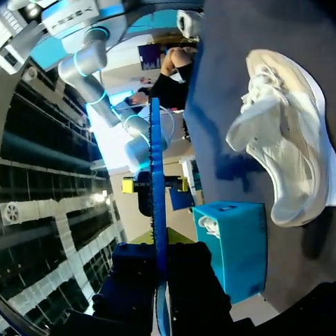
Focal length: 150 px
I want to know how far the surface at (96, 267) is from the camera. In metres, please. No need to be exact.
4.7 meters
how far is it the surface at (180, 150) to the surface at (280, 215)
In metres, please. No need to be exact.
2.2 meters
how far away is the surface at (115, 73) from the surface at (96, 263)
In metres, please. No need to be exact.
6.8 meters
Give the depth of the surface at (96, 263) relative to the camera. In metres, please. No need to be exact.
4.8 meters
